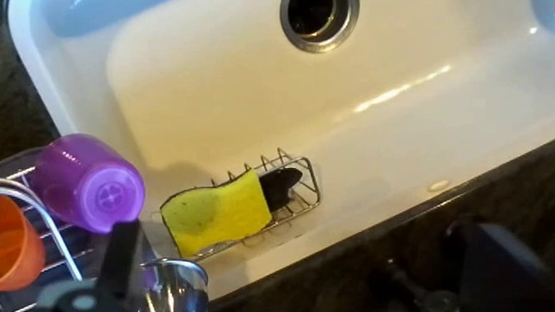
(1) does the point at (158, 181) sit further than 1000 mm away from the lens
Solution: No.
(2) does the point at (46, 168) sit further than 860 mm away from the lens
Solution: No.
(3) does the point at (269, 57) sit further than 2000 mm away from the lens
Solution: No.
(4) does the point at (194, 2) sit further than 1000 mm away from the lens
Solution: No.
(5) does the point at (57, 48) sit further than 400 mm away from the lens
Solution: Yes.
